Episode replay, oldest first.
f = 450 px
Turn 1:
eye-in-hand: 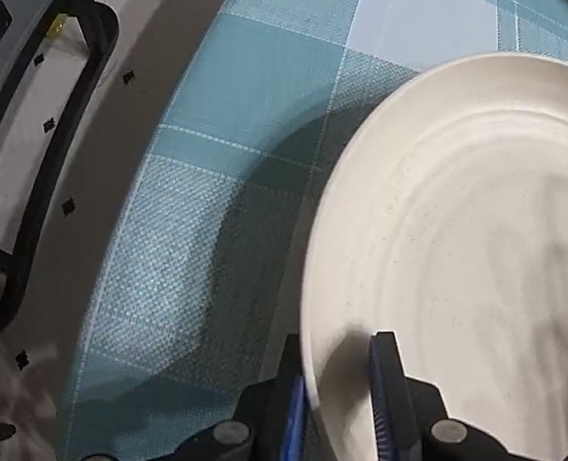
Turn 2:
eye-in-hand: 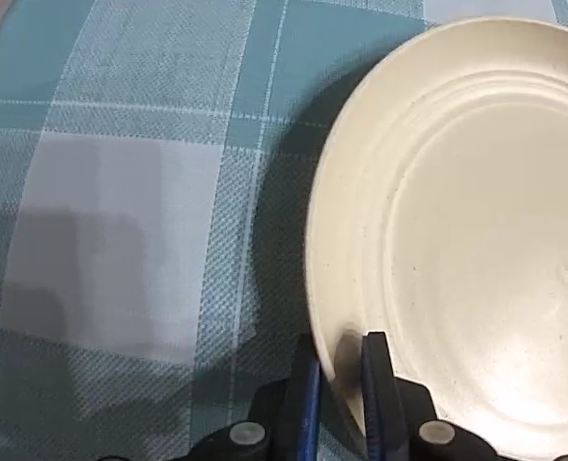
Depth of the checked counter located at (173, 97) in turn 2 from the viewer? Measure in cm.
15.7 cm
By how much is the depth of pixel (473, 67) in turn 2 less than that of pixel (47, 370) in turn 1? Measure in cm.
38.1 cm
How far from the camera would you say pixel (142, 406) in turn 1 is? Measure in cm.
13.4 cm
